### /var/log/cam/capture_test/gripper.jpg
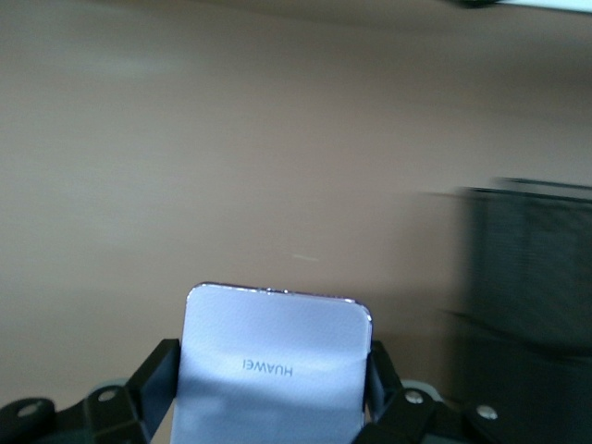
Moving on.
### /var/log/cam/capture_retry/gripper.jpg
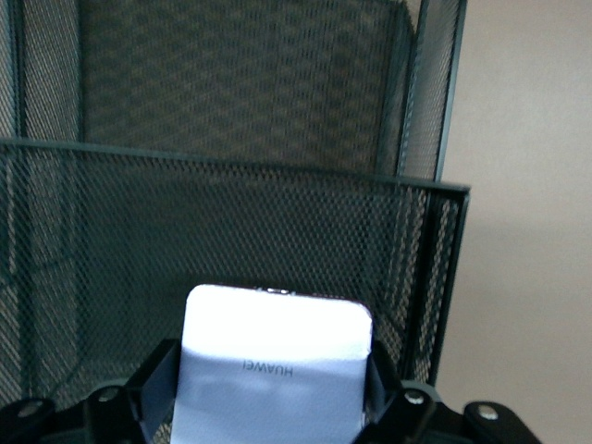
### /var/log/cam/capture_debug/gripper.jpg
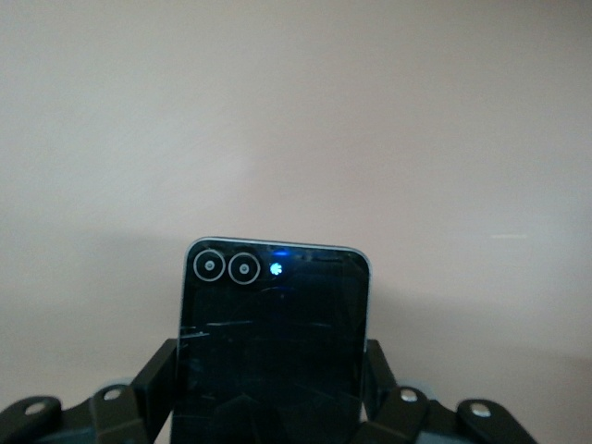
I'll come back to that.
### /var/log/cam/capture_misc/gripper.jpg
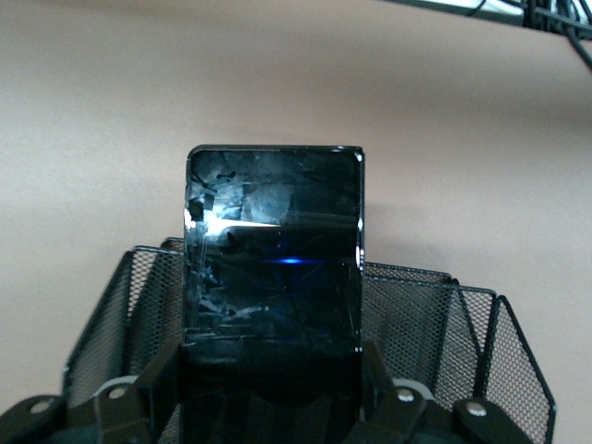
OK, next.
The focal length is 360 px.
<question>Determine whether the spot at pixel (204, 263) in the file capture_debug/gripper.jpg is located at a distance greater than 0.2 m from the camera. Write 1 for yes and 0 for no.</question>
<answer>0</answer>
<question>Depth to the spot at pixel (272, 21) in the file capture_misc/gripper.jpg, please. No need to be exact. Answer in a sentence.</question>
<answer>It's about 0.29 m away.</answer>
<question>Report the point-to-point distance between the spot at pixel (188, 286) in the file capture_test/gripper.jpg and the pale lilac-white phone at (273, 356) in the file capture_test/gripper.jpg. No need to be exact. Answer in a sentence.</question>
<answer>I'd say 0.24 m.</answer>
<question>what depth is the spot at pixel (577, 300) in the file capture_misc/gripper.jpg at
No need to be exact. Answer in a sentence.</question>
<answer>It's 0.32 m away.</answer>
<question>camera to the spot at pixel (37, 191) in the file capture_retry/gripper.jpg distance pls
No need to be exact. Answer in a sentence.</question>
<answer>The depth is 0.23 m.</answer>
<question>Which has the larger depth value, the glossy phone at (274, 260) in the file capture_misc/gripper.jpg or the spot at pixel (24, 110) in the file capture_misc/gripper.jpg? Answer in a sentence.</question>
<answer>That would be the spot at pixel (24, 110) in the file capture_misc/gripper.jpg.</answer>
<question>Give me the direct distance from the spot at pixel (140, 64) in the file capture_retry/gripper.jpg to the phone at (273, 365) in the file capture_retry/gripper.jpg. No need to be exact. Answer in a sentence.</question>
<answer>My estimate is 0.25 m.</answer>
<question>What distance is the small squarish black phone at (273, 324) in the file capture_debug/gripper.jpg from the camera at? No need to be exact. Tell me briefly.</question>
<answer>Looks like 0.14 m.</answer>
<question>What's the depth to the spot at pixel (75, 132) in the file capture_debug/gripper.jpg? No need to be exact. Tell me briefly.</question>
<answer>Approximately 0.23 m.</answer>
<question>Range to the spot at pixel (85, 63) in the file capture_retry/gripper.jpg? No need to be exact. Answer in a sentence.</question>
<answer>I'd say 0.27 m.</answer>
